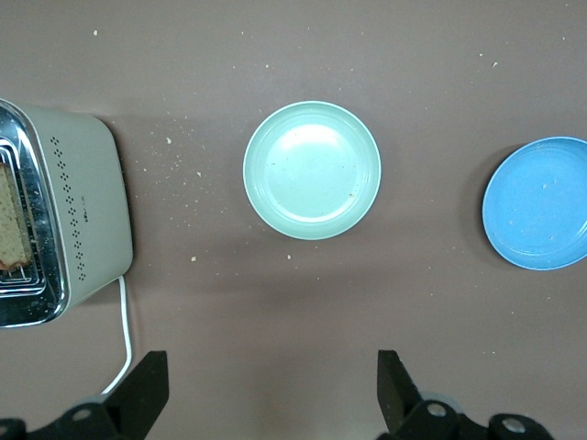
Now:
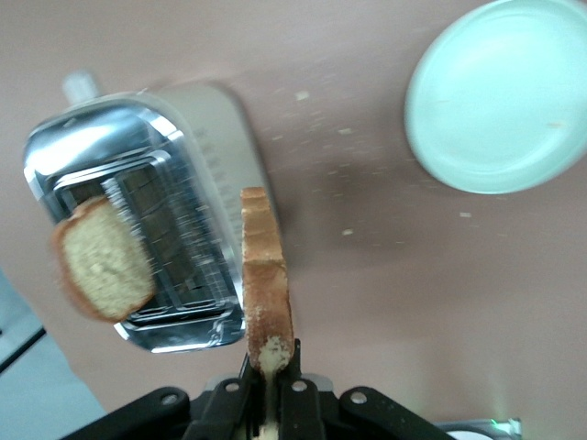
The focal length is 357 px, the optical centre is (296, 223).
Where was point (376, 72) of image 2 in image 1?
[226, 134]
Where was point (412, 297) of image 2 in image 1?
[245, 326]
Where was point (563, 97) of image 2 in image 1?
[355, 176]
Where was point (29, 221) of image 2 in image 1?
out of view
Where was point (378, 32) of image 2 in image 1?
[230, 106]
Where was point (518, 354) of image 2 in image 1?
[334, 391]
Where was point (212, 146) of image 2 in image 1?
[64, 152]
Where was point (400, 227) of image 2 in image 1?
[238, 260]
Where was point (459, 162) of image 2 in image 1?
[284, 212]
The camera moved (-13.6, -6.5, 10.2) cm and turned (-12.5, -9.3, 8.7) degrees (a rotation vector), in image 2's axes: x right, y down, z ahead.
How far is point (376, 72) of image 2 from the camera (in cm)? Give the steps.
Match in image 1: (226, 134)
Lens distortion: small
Corrected for the turn = (226, 134) rotated by (12.5, 9.3, -8.7) degrees = (262, 57)
Parallax in x = 262 - 376 = -114 px
Pixels from centre = 262 - 296 = -34 px
Depth = (focal length · move right - pixels from centre · move ahead) / parallax = (357 · (-13.6) - (-34) · 10.2) / (-114) = (-4855.2 - (-346.8)) / (-114) = -4508.4 / (-114) = 39.5 cm
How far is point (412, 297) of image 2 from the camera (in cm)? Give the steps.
Match in image 1: (245, 326)
Lens distortion: small
Corrected for the turn = (245, 326) rotated by (12.5, 9.3, -8.7) degrees = (314, 247)
Parallax in x = 314 - 412 = -98 px
Pixels from centre = 314 - 296 = 18 px
Depth = (focal length · move right - pixels from centre · move ahead) / parallax = (357 · (-13.6) - 18 · 10.2) / (-98) = (-4855.2 - 183.6) / (-98) = -5038.8 / (-98) = 51.4 cm
